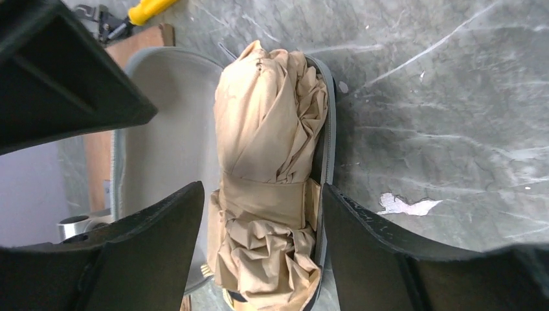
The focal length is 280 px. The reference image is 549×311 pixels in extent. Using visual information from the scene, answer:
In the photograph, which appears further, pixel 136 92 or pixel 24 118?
pixel 136 92

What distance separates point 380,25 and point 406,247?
14.4 centimetres

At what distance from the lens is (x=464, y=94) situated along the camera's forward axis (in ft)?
0.47

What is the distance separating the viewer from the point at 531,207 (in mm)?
133

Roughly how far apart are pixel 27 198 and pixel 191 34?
1.540ft

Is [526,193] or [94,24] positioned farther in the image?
[94,24]

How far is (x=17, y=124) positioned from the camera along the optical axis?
0.11m

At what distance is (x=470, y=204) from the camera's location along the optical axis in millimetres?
148

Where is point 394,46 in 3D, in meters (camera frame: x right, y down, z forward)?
(0.071, -0.065, 0.163)

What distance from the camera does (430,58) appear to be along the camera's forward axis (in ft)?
0.50

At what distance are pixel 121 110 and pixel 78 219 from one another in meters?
0.23

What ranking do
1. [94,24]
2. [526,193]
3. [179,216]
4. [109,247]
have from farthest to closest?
[94,24] → [526,193] → [179,216] → [109,247]

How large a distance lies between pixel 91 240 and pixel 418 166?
160 millimetres

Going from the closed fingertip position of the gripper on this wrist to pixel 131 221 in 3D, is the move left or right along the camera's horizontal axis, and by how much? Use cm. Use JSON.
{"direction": "left", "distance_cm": 4.1}

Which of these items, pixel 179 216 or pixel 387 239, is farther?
pixel 179 216

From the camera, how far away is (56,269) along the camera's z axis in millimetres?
49

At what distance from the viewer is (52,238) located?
0.51m

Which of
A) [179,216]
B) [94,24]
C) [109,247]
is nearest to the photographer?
[109,247]

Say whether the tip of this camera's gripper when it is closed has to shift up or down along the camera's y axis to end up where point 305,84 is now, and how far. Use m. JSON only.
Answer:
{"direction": "up", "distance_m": 0.059}

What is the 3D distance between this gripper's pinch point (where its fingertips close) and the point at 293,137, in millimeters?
33

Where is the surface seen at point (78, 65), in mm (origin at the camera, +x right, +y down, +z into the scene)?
(-82, -38, 116)

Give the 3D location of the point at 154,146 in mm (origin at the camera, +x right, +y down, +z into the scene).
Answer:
(-81, -7, 188)

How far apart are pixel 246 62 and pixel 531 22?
0.13 meters

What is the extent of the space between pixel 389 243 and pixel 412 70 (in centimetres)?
12.2

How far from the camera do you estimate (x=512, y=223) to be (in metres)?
0.14

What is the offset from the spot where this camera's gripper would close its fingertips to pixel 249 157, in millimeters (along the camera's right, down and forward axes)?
(-7, -18, 1)

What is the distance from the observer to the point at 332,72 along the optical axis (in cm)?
18.7
